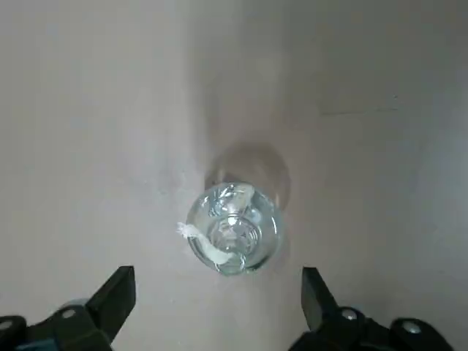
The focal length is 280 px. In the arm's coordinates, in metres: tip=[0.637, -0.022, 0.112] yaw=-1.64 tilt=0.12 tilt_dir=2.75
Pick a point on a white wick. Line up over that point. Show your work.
White wick: pixel (212, 252)
Where the gripper would land: (225, 242)
Error right in the image ~ -0.008 m
Error up in the image ~ -0.004 m
Image right, in the arm's axes = (cos(yaw), sin(yaw)) = (cos(-1.64), sin(-1.64)) = (-0.069, -0.998)
Image up, in the arm's axes = (-sin(yaw), cos(yaw)) = (0.998, -0.069)
Move = error right * image right + error up * image up = -0.008 * (-0.069, -0.998) + (-0.004) * (0.998, -0.069) = (-0.003, 0.008) m
Goal = tip + move = (0.637, -0.022) + (-0.003, 0.008) = (0.634, -0.014) m
Length of the move = sqrt((-0.003)**2 + 0.008**2) = 0.009 m
Lined up before moving (within 0.02 m)? 0.009 < 0.02, so yes
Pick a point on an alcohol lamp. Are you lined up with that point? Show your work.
Alcohol lamp: pixel (234, 230)
Where the gripper would land: (225, 242)
Error right in the image ~ 0.005 m
Error up in the image ~ 0.001 m
Image right, in the arm's axes = (cos(yaw), sin(yaw)) = (cos(-1.64), sin(-1.64)) = (-0.069, -0.998)
Image up, in the arm's axes = (-sin(yaw), cos(yaw)) = (0.998, -0.069)
Move = error right * image right + error up * image up = 0.005 * (-0.069, -0.998) + 0.001 * (0.998, -0.069) = (0.001, -0.005) m
Goal = tip + move = (0.637, -0.022) + (0.001, -0.005) = (0.638, -0.027) m
Length of the move = sqrt(0.001**2 + (-0.005)**2) = 0.005 m
Lined up (within 0.02 m)? 0.005 < 0.02, so yes
